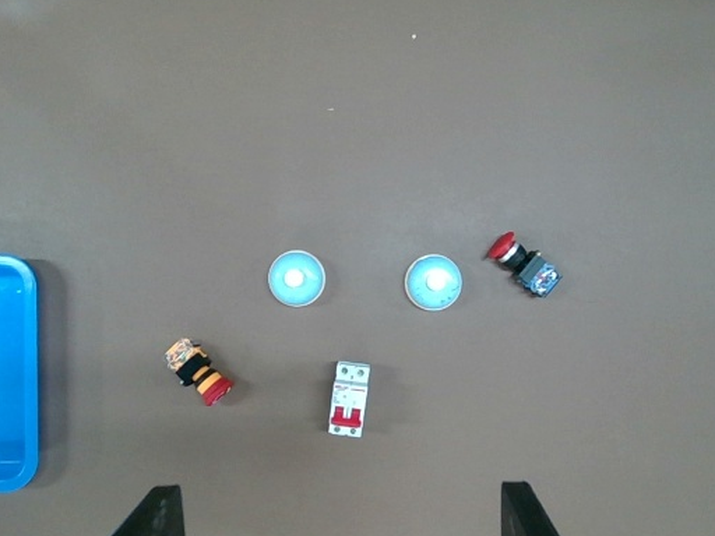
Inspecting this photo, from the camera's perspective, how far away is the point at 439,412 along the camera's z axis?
614 mm

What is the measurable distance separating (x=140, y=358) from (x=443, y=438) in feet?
1.187

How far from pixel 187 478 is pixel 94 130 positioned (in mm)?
415

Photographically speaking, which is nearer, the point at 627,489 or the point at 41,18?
the point at 627,489

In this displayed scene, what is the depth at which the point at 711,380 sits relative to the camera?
606 mm

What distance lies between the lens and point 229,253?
62.8 cm

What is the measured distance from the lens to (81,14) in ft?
2.110

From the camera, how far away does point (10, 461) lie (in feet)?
2.029

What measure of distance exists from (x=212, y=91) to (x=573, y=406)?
0.553 metres

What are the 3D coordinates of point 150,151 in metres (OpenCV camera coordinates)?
(-0.237, -0.133, 0.635)

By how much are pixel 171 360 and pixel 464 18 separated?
0.511 metres

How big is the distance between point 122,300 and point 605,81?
613 millimetres

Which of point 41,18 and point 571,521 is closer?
point 571,521

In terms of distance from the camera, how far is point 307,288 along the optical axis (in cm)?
58.9

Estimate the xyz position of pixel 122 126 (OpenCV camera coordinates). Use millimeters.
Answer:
(-270, -162, 637)

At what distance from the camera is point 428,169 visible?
626 mm

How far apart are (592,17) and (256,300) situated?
0.509 m

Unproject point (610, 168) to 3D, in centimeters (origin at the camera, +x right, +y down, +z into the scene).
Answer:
(29.4, -11.6, 62.0)

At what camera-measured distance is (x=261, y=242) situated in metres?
0.628

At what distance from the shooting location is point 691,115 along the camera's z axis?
24.40 inches
